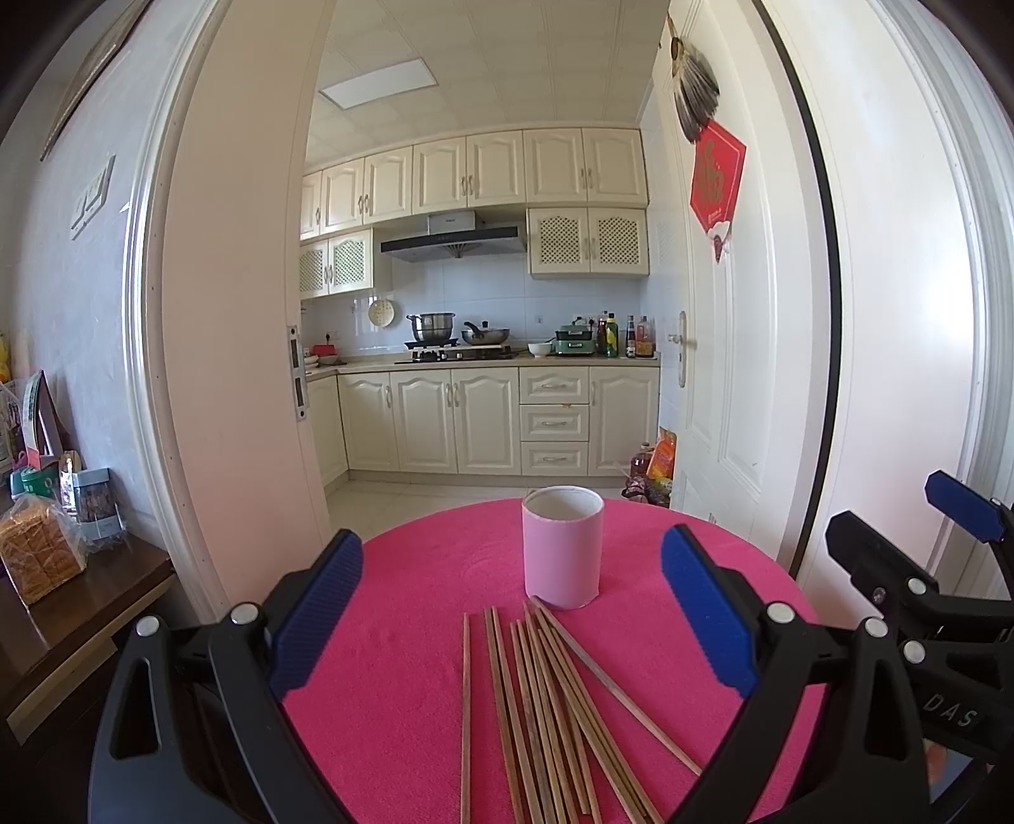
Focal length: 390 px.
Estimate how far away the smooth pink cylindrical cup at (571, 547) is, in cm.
34.0
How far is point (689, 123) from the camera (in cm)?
70.4
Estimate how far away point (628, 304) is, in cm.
226.3
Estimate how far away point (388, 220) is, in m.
2.102
